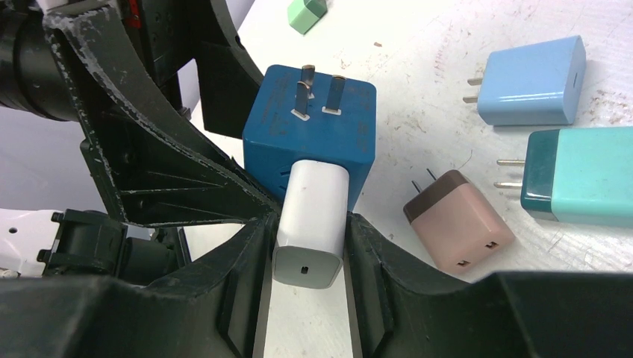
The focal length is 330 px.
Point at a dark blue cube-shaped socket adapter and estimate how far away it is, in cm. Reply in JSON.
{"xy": [293, 133], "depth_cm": 14.4}
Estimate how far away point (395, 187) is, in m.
0.24
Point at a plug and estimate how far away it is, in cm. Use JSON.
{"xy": [531, 82], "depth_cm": 16.7}
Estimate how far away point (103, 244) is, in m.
0.39
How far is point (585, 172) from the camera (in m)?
0.14
